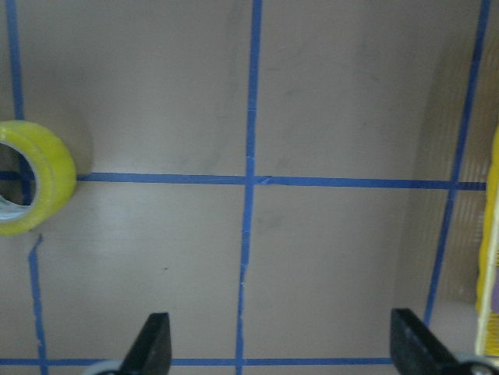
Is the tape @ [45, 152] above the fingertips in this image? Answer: yes
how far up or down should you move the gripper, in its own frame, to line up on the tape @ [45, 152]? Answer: up 2.9 inches
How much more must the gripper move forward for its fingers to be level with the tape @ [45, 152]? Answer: ~7.6 inches
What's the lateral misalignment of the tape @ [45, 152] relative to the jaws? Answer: left 8.3 inches
